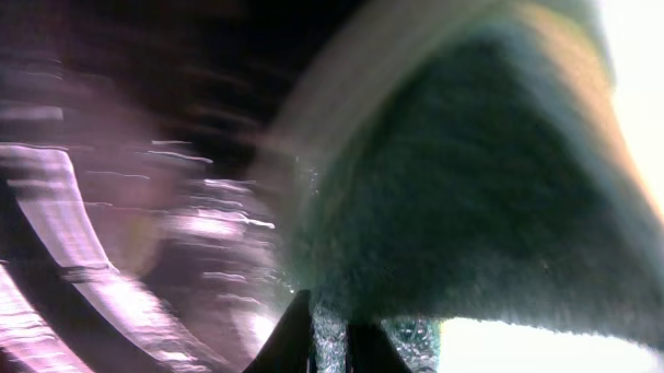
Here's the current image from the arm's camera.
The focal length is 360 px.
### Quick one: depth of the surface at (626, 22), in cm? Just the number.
8.1

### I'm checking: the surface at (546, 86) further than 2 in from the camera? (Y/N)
Y

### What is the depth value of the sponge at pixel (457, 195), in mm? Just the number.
104

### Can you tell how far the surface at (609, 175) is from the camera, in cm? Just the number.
10.2

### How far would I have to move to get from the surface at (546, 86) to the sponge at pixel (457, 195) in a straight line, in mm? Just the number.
36

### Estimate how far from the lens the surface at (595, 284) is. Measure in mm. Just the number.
122

